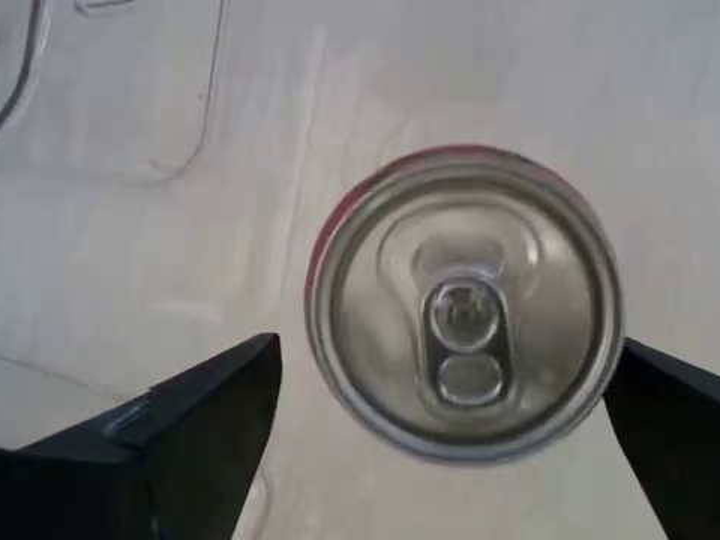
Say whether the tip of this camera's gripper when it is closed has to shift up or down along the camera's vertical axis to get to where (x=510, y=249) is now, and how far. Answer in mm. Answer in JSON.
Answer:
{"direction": "up", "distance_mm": 24}

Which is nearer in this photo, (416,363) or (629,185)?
(416,363)

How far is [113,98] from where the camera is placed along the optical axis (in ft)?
0.708

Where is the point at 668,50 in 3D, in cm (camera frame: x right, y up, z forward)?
(12.5, 8.9, 19.1)

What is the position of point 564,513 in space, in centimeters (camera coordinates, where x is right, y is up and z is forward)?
(8.8, -10.4, 20.2)

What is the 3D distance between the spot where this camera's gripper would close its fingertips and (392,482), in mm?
124

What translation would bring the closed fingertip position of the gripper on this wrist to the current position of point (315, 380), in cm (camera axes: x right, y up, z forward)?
(-3.4, -2.8, 10.2)

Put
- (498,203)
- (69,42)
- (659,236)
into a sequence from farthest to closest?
1. (69,42)
2. (659,236)
3. (498,203)

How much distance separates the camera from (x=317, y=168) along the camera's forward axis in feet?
0.681

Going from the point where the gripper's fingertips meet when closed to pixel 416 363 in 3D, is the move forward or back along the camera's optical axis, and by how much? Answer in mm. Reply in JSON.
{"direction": "back", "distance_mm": 21}

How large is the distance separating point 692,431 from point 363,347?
0.055m

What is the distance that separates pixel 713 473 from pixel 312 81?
0.190 m

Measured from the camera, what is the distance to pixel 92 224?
0.219 metres

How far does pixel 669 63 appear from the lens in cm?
19.1

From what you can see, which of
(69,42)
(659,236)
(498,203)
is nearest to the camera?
(498,203)

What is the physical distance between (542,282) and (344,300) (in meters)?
0.035

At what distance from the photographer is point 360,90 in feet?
0.671

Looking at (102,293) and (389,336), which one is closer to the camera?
(389,336)

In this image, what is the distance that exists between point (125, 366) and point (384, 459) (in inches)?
4.81

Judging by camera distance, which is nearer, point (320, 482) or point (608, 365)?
point (608, 365)

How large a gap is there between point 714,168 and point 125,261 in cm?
25.3

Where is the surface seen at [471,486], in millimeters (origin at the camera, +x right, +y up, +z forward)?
(48, -93, 206)

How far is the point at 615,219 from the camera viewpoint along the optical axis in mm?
195

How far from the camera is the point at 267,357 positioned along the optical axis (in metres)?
0.100

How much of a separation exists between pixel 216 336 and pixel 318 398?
52 mm

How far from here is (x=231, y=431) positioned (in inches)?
3.30

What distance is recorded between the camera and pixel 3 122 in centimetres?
22.2
